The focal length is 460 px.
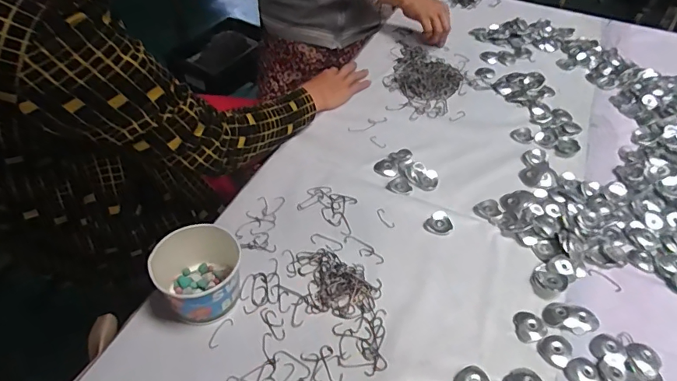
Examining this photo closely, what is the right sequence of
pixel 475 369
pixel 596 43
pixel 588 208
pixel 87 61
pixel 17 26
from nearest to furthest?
1. pixel 17 26
2. pixel 87 61
3. pixel 475 369
4. pixel 588 208
5. pixel 596 43

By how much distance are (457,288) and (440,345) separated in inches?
3.13

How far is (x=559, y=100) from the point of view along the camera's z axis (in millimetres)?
836

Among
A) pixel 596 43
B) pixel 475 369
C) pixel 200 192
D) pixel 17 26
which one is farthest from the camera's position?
pixel 596 43

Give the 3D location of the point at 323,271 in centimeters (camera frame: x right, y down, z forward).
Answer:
(-1.9, 10.2, 57.3)

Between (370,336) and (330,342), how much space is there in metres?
0.046

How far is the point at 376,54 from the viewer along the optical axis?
939 millimetres

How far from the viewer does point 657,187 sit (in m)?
0.672

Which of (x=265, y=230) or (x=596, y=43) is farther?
(x=596, y=43)

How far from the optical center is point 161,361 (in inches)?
19.20

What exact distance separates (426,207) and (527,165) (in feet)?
0.627

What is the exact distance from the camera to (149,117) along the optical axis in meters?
0.498

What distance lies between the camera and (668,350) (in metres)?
0.506

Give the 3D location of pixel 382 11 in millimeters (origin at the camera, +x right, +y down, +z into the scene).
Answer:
(107, -436, 1113)

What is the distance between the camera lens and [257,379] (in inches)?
18.80

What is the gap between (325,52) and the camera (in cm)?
119.1

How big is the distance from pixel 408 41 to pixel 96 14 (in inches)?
26.61

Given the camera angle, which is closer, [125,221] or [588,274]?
[588,274]

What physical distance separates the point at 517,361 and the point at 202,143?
17.68 inches

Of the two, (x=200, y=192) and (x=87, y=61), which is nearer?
(x=87, y=61)

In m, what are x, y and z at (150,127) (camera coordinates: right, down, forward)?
(-0.210, -0.070, 0.511)

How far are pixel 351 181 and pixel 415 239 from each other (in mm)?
137

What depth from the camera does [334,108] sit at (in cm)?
80.7
